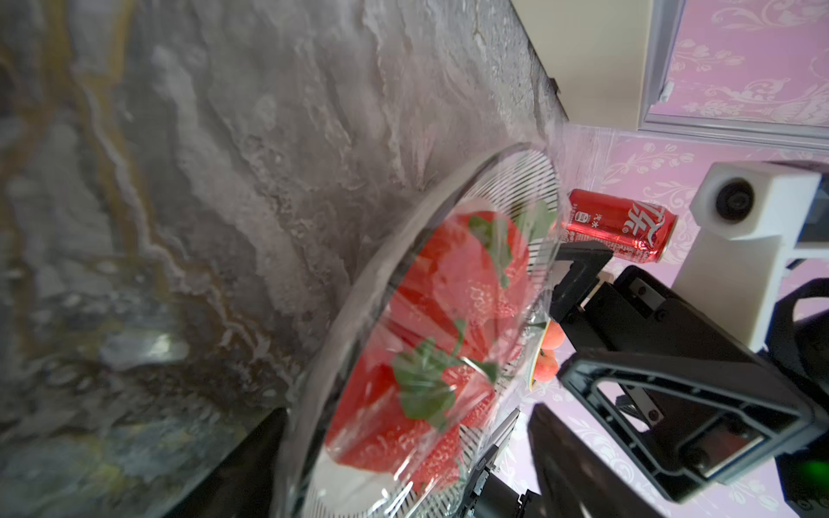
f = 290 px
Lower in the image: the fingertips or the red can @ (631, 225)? The fingertips.
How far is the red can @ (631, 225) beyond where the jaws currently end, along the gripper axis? ~24.2 cm.
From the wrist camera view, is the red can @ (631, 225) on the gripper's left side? No.
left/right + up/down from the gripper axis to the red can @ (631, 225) Right 24.7 cm, then down 3.2 cm.
